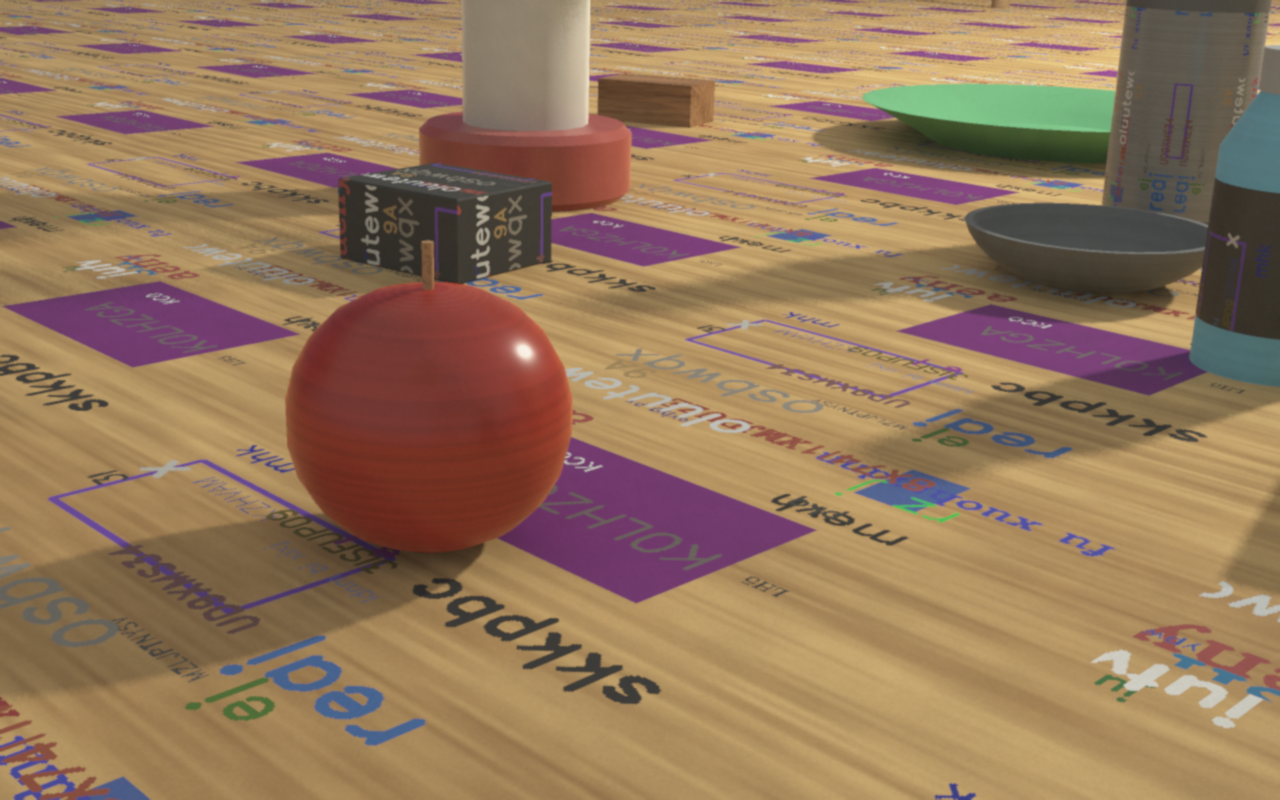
Looking at this photo, would you say point x=130, y=446 is nearer to the camera than the bowl at pixel x=1089, y=235?
Answer: Yes.
The bowl at pixel x=1089, y=235 to the plate at pixel x=1006, y=112, how far? Report lengths in m. Roughly is fine.
Answer: 0.42
How much distance separates the camera from the plate at pixel x=1006, y=112? Report lengths in m. Roughly is fine.
Answer: 1.03
The block at pixel x=656, y=100 to the box at pixel x=448, y=214, how far? Report lengths in m. Roughly is fine.
Answer: 0.46
Please tell me the depth of the block at pixel x=656, y=100 as seen from the camera. Report lengths in m. Roughly is fine.
Answer: 0.99
How far away does the box at pixel x=448, y=214 sit from the point where this was shot? Report lengths in m. Roughly is fine.
Answer: 0.56
Compare point x=989, y=709 with point x=1058, y=131: which one is closer to the camera?
Answer: point x=989, y=709
